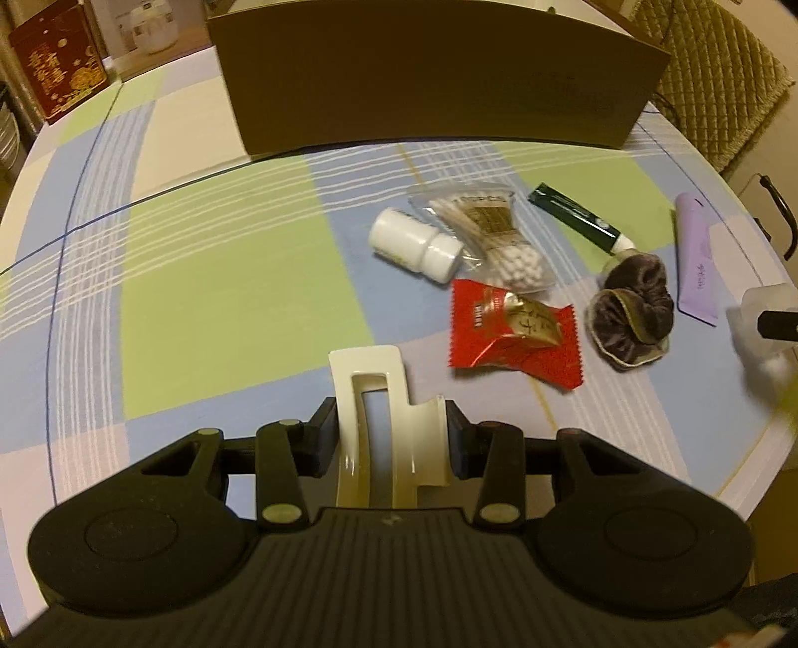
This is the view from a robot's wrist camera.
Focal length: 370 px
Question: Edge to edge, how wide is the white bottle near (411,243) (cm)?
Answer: About 2.5 centimetres

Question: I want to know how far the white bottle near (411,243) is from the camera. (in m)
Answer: About 0.188 metres

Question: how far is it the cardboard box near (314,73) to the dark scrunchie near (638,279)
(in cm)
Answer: About 23.0 centimetres

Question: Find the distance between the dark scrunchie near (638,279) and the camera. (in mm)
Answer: About 178 millimetres

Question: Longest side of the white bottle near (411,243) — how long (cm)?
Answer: About 4.9 centimetres

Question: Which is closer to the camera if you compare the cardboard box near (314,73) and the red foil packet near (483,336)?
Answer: The red foil packet

